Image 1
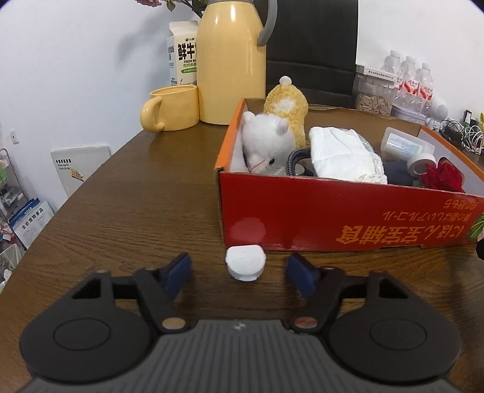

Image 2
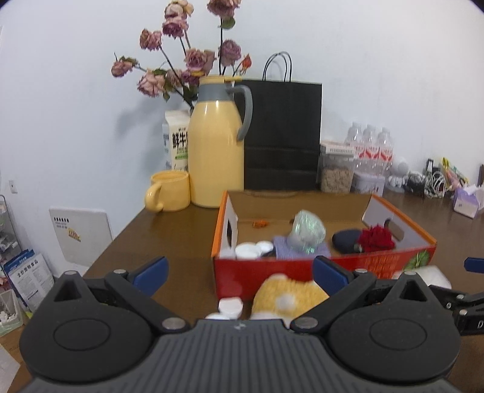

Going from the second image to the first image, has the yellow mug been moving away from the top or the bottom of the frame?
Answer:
the bottom
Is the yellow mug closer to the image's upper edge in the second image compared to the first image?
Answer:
no
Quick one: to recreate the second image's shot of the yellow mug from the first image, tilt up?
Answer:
yes
